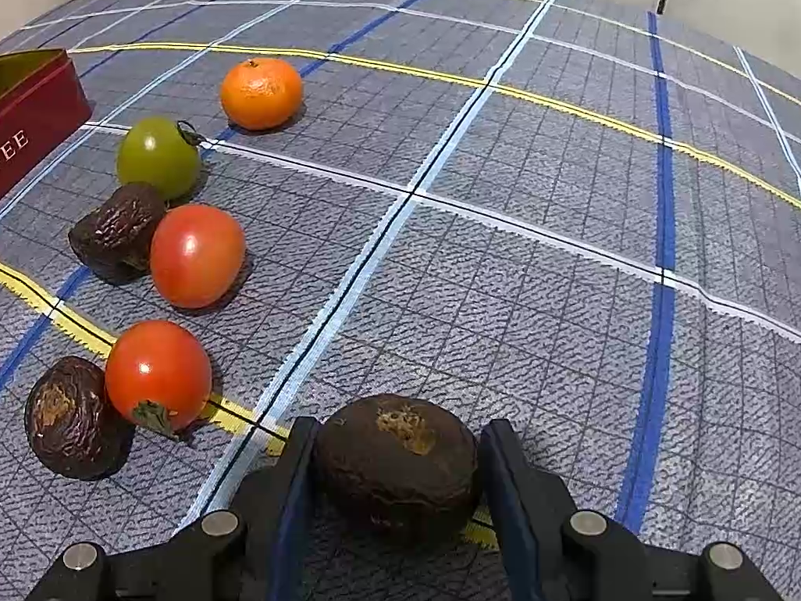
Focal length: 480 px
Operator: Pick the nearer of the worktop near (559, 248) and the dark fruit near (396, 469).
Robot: the dark fruit
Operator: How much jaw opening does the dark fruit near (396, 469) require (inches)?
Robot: 1.5 in
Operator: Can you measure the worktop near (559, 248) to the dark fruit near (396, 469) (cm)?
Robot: 11.0 cm
